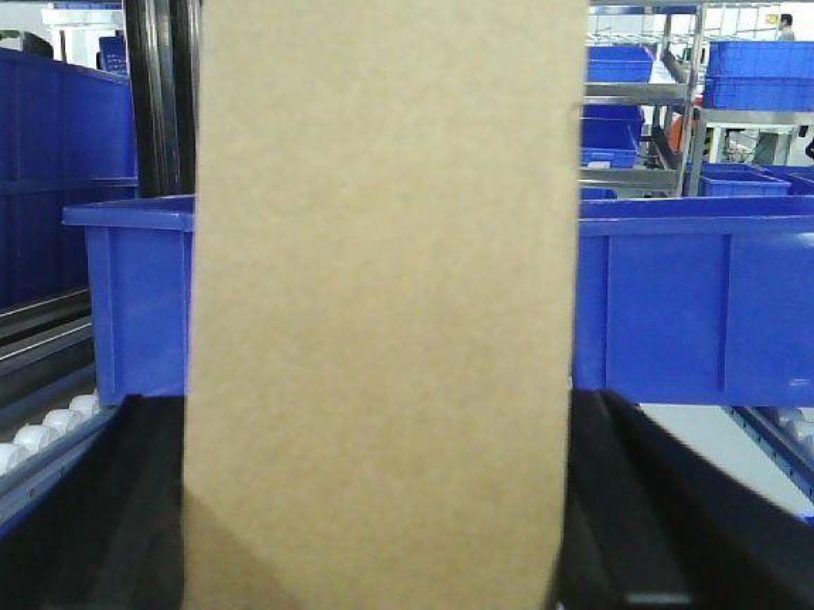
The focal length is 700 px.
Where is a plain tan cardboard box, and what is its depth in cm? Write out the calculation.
Position in the image: (391, 96)
Edge pixels: (197, 262), (573, 278)
Size in pixels = sqrt((573 - 197)^2 + (278 - 262)^2) = 376 px
Actual size ≈ 4.6 cm
Distance = focal length * actual size / size in pixels = 700 * 4.6 / 376 = 8.6 cm
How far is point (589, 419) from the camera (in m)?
0.096
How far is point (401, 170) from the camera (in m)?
0.083
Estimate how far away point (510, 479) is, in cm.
8.5
